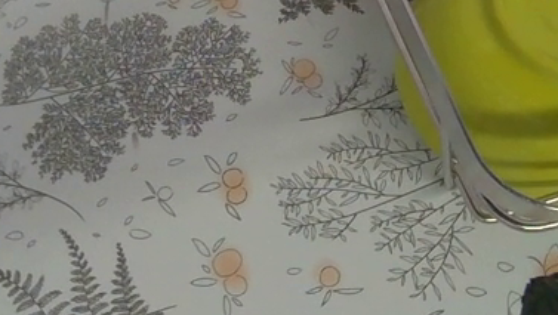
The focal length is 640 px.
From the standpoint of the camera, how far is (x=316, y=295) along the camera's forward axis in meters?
0.27

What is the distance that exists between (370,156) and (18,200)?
16.3cm

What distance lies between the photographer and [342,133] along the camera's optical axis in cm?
29.2

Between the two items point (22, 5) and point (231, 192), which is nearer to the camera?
point (231, 192)

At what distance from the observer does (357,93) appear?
0.30m

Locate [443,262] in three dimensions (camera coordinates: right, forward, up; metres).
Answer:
(0.065, 0.274, -0.041)

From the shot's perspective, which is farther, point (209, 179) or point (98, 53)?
point (98, 53)

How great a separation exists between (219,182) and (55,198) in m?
0.08

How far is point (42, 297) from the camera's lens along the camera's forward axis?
280 millimetres

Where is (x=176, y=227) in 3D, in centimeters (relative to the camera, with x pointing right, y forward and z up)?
(-4.6, 28.5, -3.0)

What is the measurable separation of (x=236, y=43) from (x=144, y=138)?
0.209 feet

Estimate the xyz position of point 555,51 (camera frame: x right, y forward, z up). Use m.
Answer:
(0.089, 0.216, 0.035)

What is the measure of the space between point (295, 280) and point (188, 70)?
109 mm

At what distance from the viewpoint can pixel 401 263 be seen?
275mm

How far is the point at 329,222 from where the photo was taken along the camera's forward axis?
28.1cm

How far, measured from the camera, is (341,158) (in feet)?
0.95

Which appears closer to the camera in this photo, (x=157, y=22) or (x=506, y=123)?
(x=506, y=123)

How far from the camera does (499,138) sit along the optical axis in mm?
225

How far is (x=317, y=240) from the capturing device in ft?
0.92

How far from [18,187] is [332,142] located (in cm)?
14.8

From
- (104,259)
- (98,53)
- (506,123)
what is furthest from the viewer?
(98,53)

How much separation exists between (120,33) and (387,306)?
0.18 m

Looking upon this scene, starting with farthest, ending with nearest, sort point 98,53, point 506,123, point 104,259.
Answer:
point 98,53 > point 104,259 > point 506,123
